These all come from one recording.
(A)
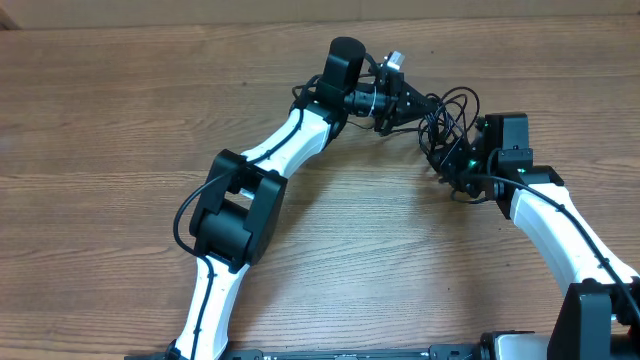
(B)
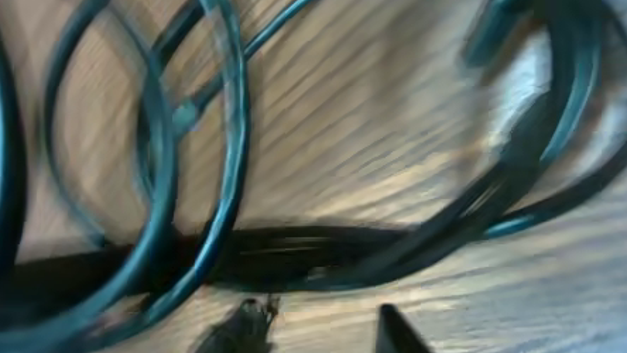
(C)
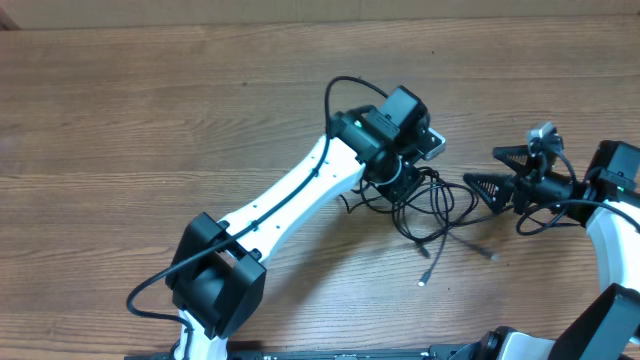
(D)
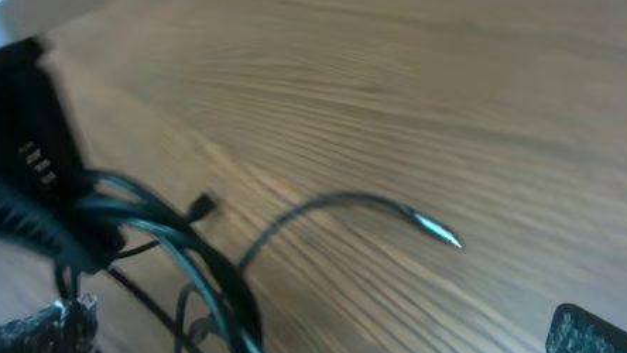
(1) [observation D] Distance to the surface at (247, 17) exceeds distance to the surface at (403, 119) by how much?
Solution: 22.8 centimeters
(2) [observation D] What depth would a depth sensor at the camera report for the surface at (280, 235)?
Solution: 34.5 centimeters
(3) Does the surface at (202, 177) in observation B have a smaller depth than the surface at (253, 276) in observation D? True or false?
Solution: True
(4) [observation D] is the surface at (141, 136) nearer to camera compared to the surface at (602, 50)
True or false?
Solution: False
